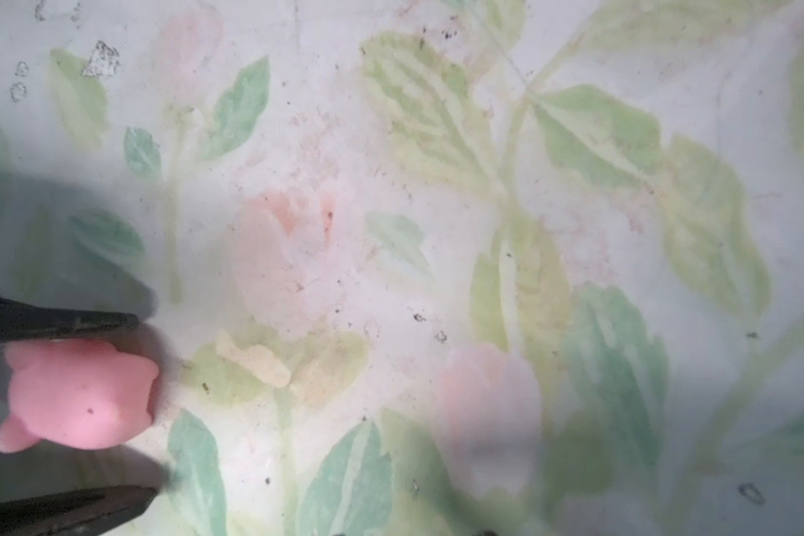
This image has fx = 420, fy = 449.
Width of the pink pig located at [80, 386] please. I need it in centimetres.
Roughly 4.3 cm.

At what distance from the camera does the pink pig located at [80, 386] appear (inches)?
Roughly 5.1 in.

